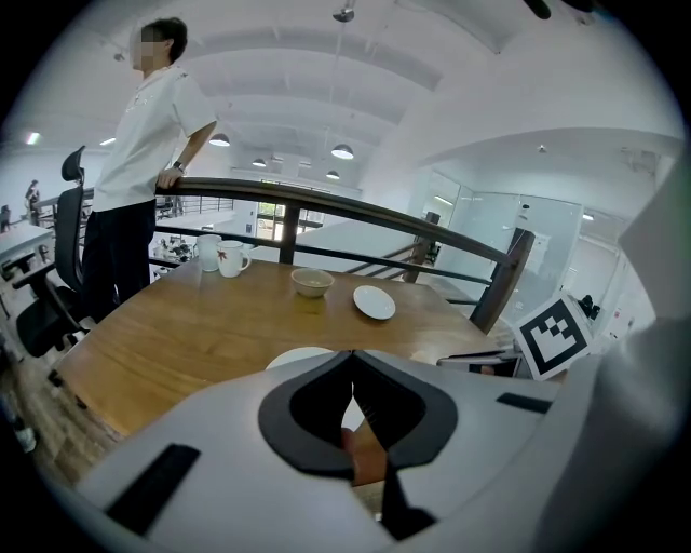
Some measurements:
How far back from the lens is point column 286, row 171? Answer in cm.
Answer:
412.1
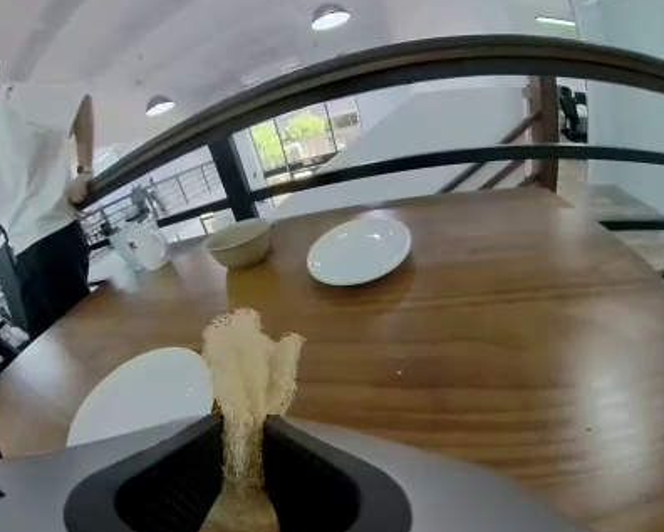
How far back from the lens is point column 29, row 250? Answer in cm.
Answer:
47.0
